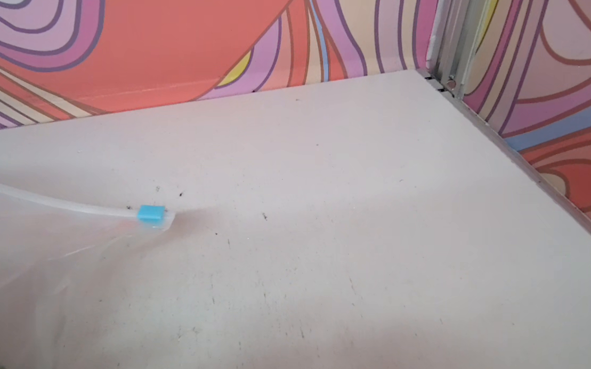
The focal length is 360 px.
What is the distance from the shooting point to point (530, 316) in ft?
0.65

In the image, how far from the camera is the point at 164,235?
0.25 meters

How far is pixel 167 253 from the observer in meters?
0.23

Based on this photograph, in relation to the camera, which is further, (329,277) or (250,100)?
(250,100)

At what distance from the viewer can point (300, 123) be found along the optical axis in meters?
0.35

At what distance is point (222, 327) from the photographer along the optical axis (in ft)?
0.64

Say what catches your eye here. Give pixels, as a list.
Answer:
- zipper strip (35, 197)

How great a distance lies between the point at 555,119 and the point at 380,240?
220mm

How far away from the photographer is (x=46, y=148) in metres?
0.33

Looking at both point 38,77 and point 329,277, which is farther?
point 38,77

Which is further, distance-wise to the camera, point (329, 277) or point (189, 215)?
point (189, 215)

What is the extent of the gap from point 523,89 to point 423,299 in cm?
26.5

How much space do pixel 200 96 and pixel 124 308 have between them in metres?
0.28

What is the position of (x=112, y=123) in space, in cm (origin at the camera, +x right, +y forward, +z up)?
(-18.7, 35.9, 5.8)

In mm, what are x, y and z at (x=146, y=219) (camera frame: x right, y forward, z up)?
(-110, 257, -25)

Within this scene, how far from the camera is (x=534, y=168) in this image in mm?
368

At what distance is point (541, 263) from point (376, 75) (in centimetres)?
25.5

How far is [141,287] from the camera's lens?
21.5cm
